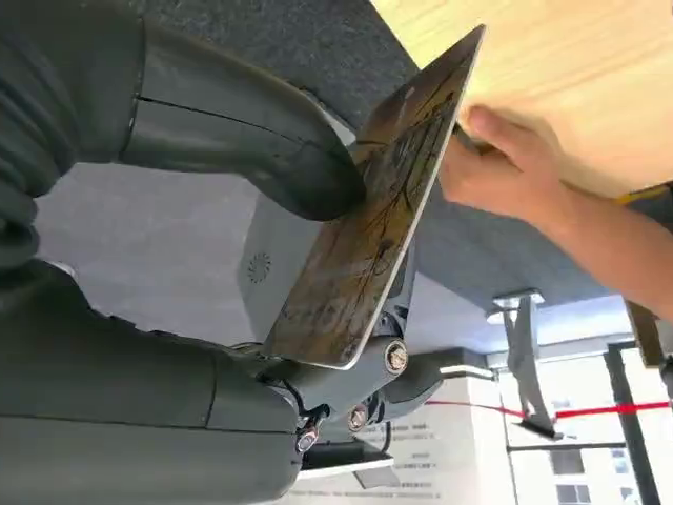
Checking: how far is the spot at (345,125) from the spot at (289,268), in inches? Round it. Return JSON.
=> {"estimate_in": 22}
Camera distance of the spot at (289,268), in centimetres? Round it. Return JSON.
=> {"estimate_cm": 119}
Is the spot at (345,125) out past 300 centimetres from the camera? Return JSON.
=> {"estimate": false}
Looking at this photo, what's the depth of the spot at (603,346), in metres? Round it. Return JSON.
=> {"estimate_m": 5.36}
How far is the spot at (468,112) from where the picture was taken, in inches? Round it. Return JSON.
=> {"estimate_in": 15}
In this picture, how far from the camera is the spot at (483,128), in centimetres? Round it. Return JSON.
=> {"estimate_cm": 37}
